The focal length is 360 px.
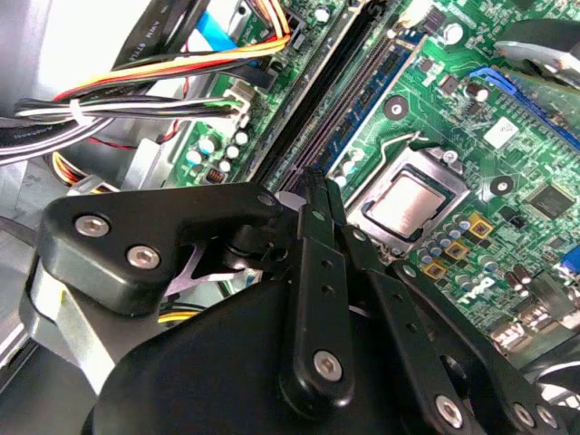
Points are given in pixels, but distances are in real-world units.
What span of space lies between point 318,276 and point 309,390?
3.2 centimetres

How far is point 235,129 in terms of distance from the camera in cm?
16.2

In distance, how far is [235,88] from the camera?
0.155 meters

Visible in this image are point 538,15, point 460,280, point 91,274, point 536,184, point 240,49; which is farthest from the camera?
point 460,280

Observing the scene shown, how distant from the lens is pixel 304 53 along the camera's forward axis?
0.162 metres

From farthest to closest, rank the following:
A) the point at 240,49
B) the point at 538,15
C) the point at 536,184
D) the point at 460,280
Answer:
the point at 460,280 > the point at 536,184 > the point at 538,15 > the point at 240,49

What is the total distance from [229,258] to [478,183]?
0.149 metres

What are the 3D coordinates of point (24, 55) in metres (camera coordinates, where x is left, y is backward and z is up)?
(0.140, -0.187, 0.084)

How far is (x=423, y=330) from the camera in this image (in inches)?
3.45

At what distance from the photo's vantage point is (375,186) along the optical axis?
0.631 ft

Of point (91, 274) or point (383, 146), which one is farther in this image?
point (383, 146)

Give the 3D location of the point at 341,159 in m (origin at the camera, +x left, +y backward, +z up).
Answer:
(-0.028, -0.191, 0.029)

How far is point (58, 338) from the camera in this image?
0.269 ft

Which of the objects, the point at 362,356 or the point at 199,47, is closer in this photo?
the point at 362,356

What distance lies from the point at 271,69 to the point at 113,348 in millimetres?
122

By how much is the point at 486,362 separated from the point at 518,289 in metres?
0.164

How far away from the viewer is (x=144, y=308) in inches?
2.89

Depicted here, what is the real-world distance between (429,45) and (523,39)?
0.048m

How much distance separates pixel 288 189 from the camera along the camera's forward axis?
196 millimetres

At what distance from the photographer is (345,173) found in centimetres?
19.4

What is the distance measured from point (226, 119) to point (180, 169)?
5.8cm

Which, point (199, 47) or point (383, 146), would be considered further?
point (383, 146)

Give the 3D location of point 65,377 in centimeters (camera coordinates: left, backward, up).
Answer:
(13.7, -21.8, -10.0)
